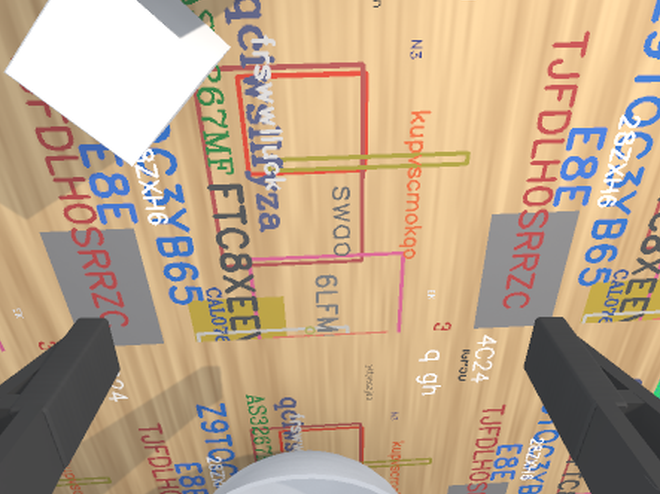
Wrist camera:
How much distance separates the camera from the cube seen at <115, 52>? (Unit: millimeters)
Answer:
The cube seen at <115, 52> has a depth from the camera of 114 mm.
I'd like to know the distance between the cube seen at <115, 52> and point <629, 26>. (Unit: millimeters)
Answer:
The distance of the cube seen at <115, 52> from point <629, 26> is about 146 mm.
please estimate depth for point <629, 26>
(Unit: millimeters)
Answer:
Point <629, 26> has a depth from the camera of 147 mm.
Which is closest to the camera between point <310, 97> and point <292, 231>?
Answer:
Between point <310, 97> and point <292, 231>, the one closer to the camera is point <310, 97>.
